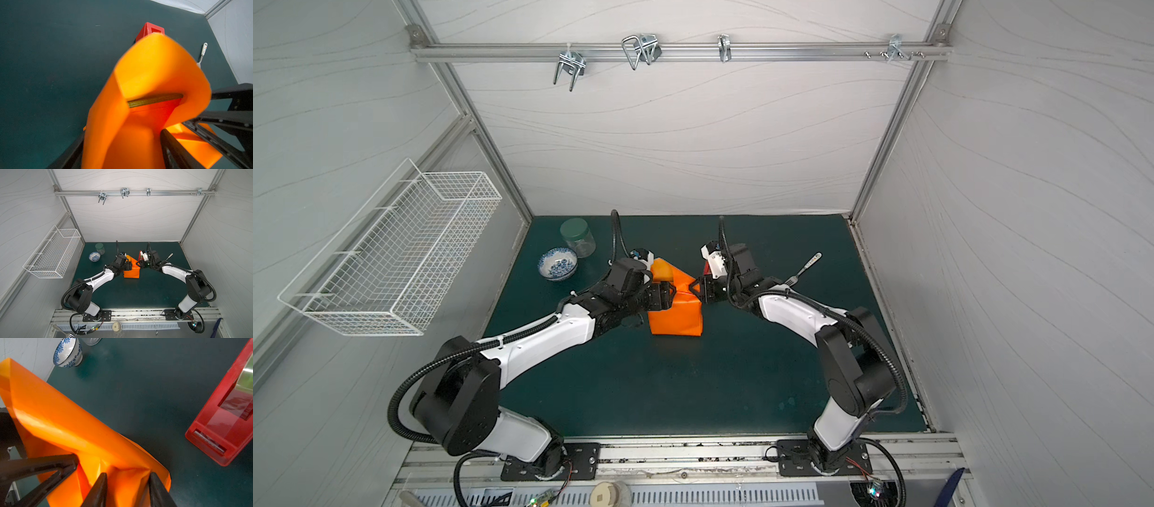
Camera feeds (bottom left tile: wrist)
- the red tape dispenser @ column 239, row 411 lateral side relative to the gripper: right
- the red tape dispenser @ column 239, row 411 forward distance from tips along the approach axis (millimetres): 47
